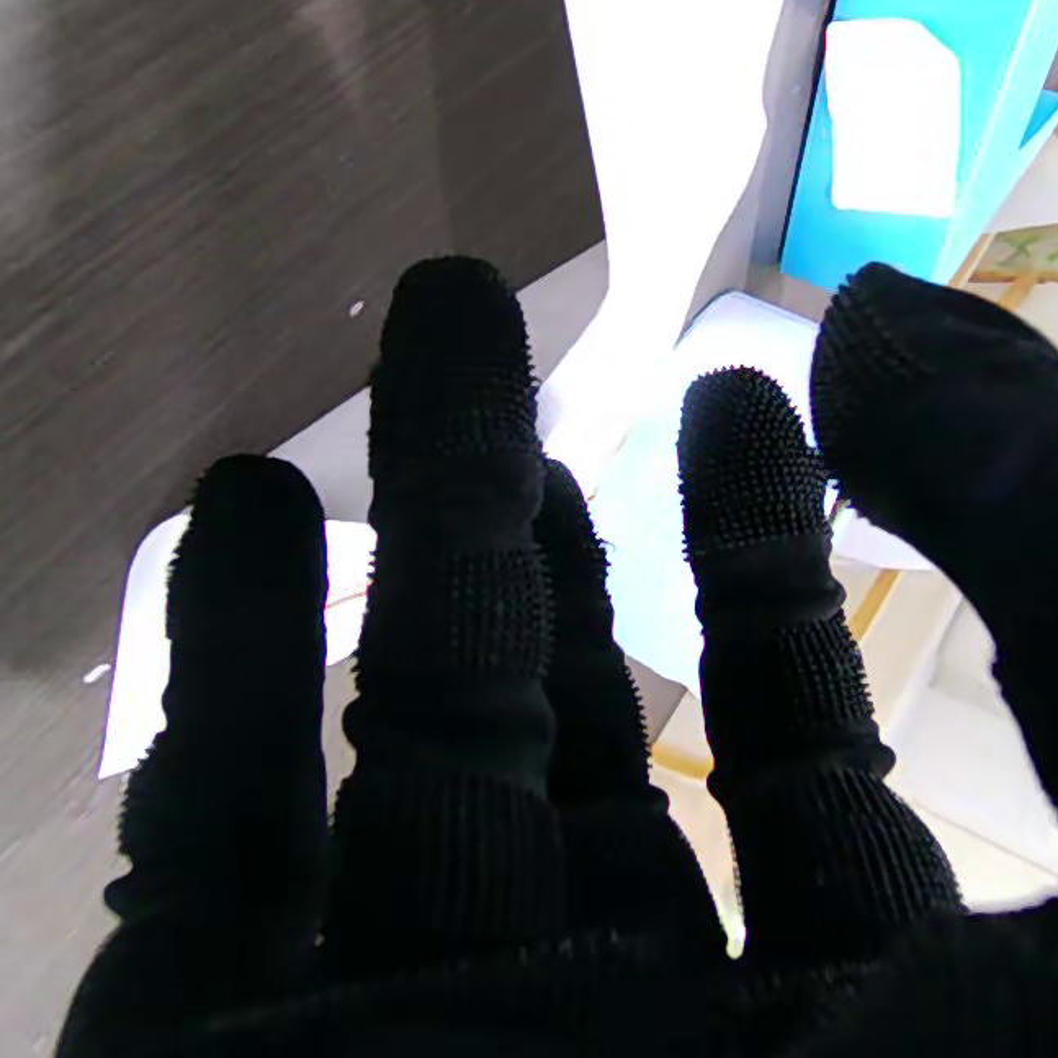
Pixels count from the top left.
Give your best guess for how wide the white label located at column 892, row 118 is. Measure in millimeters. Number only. 41
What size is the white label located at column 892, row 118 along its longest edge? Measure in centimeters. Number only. 6.0
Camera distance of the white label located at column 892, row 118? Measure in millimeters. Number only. 281
